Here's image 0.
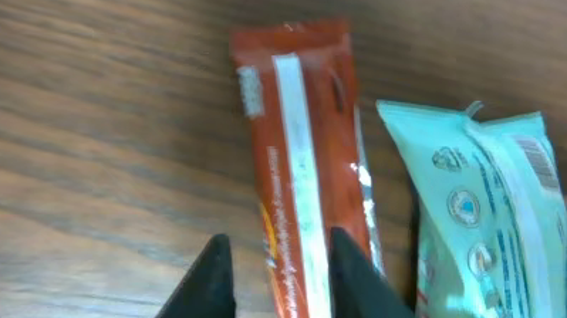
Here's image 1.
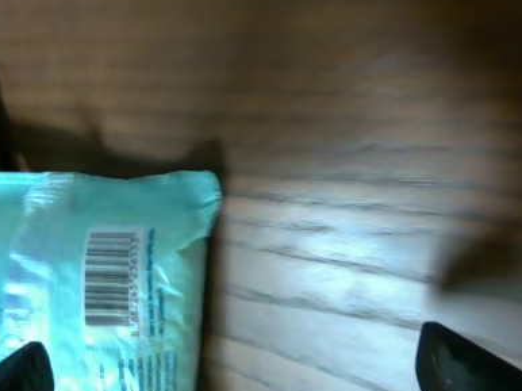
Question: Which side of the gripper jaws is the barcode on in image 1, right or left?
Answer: left

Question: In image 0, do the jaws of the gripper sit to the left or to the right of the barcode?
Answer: left

